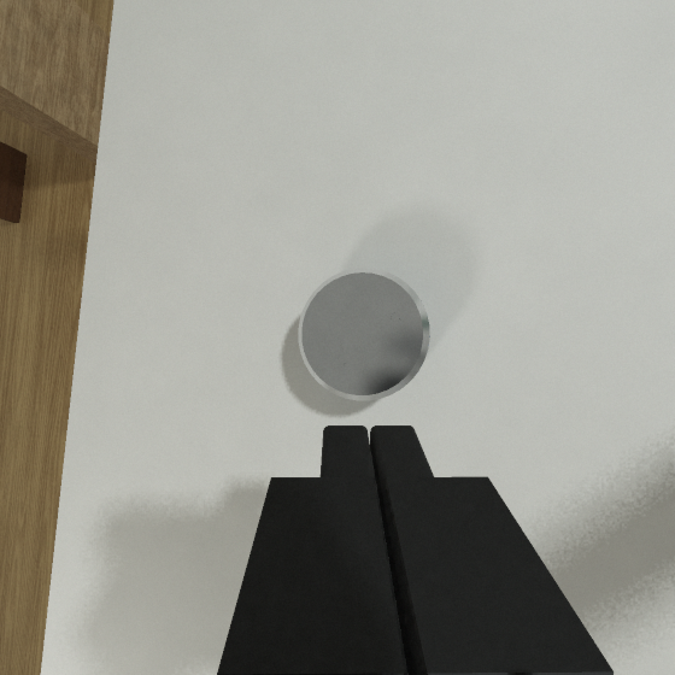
**Question:** Tell me the distance from the viewpoint to the can @ (x=364, y=334).
**Answer:** 19.3 cm or so.

**Question:** how far apart the spot at pixel (x=610, y=624) and the can @ (x=364, y=334)
**Answer:** The distance is about 23.0 cm.

**Question:** Can you tell how far the spot at pixel (x=610, y=624) is from the camera?
**Answer:** 18.7 cm from the camera.

**Question:** Work out how far the spot at pixel (x=138, y=534) is from the camera's viewpoint.
**Answer:** The spot at pixel (x=138, y=534) sits about 27.3 cm away.

